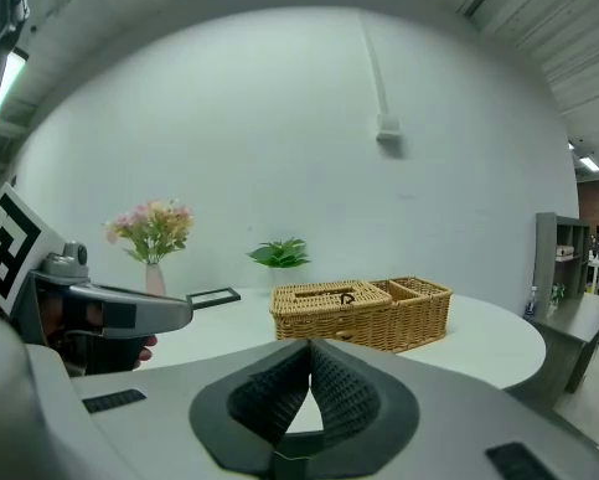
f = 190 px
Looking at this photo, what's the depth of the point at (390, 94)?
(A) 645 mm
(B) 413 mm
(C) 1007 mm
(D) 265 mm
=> A
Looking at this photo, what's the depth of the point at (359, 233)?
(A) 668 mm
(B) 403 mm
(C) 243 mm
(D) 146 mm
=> A
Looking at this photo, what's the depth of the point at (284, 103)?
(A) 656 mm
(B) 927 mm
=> A
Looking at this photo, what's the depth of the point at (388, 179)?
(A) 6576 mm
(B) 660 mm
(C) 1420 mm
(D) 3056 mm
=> B
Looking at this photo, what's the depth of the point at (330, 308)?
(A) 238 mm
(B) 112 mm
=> A
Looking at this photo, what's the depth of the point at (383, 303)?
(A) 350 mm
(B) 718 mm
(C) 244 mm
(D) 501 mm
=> C
